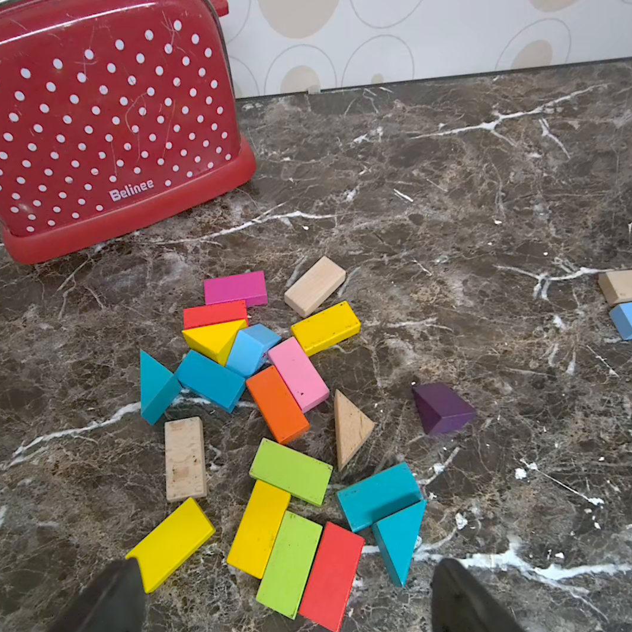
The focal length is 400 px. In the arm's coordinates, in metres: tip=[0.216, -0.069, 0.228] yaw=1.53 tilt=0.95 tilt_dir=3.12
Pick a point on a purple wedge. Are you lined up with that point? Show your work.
Purple wedge: at (441, 406)
Going straight down, the gripper lands at: (290, 579)
Offset right in the picture ≈ 0.121 m
Offset up in the picture ≈ 0.113 m
Picture right, in the arm's axes = (cos(yaw), sin(yaw)) = (cos(1.53), sin(1.53)) = (0.041, 0.999)
Picture up, in the arm's axes = (-sin(yaw), cos(yaw)) = (-0.999, 0.041)
Move = offset right * picture right + offset up * picture up = 0.121 * (0.041, 0.999) + 0.113 * (-0.999, 0.041) = (-0.108, 0.126) m
New position = tip + move = (0.216, -0.069) + (-0.108, 0.126) = (0.108, 0.057) m
Distance to move = sqrt((-0.108)^2 + 0.126^2) = 0.166 m
Lined up (within 0.02 m)? 0.166 >= 0.02, so no
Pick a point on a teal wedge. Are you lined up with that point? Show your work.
Teal wedge: at (398, 535)
Going straight down, the gripper lands at: (290, 579)
Offset right in the picture ≈ 0.075 m
Offset up in the picture ≈ 0.025 m
Picture right, in the arm's axes = (cos(yaw), sin(yaw)) = (cos(1.53), sin(1.53)) = (0.041, 0.999)
Picture up, in the arm's axes = (-sin(yaw), cos(yaw)) = (-0.999, 0.041)
Move = offset right * picture right + offset up * picture up = 0.075 * (0.041, 0.999) + 0.025 * (-0.999, 0.041) = (-0.022, 0.076) m
New position = tip + move = (0.216, -0.069) + (-0.022, 0.076) = (0.194, 0.007) m
Distance to move = sqrt((-0.022)^2 + 0.076^2) = 0.079 m
Lined up (within 0.02 m)? 0.079 >= 0.02, so no
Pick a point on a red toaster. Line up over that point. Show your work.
Red toaster: at (87, 124)
Going straight down, the gripper lands at: (290, 579)
Offset right in the picture ≈ -0.166 m
Offset up in the picture ≈ 0.320 m
Picture right, in the arm's axes = (cos(yaw), sin(yaw)) = (cos(1.53), sin(1.53)) = (0.041, 0.999)
Picture up, in the arm's axes = (-sin(yaw), cos(yaw)) = (-0.999, 0.041)
Move = offset right * picture right + offset up * picture up = -0.166 * (0.041, 0.999) + 0.320 * (-0.999, 0.041) = (-0.326, -0.153) m
New position = tip + move = (0.216, -0.069) + (-0.326, -0.153) = (-0.110, -0.222) m
Distance to move = sqrt((-0.326)^2 + (-0.153)^2) = 0.360 m
Already lined up (within 0.02 m)? 0.360 >= 0.02, so no
